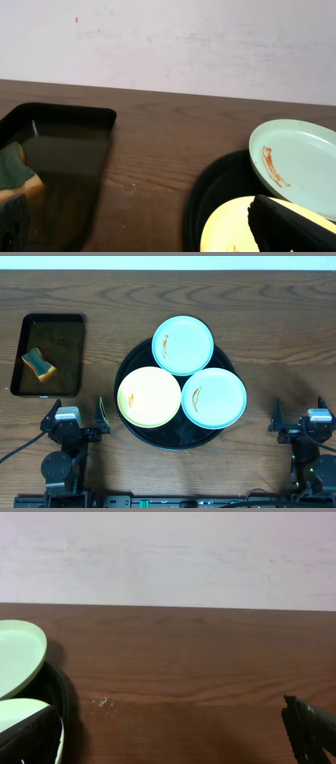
how far in front of the tool tip is the yellow plate at pixel column 229, row 224, along the approach
I need it in centimetres. Answer: About 11.9 centimeters
By how much, and which way, is the yellow plate at pixel column 229, row 224 off to the side of the gripper in centimetres? Answer: 10.7 centimeters to the right
